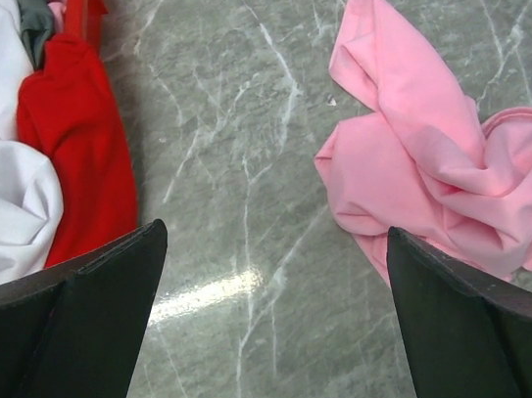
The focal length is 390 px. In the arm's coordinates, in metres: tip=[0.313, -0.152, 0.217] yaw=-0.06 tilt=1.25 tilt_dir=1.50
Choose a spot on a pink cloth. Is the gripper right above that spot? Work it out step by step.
Pink cloth: at (491, 191)
Where the gripper would land: (279, 290)
Gap right in the picture ≈ 0.133 m
Gap up in the picture ≈ 0.049 m
Picture right, in the arm's axes = (cos(yaw), sin(yaw)) = (cos(-0.06), sin(-0.06)) = (0.998, -0.060)
Picture up, in the arm's axes = (-sin(yaw), cos(yaw)) = (0.060, 0.998)
Move = gap right · picture right + gap up · picture up = 0.133 · (0.998, -0.060) + 0.049 · (0.060, 0.998) = (0.136, 0.041) m
Goal = tip + move = (0.313, -0.152) + (0.136, 0.041) = (0.449, -0.111) m
Length of the move = √(0.136² + 0.041²) = 0.142 m
Lined up (within 0.02 m)? 0.142 ≥ 0.02, so no
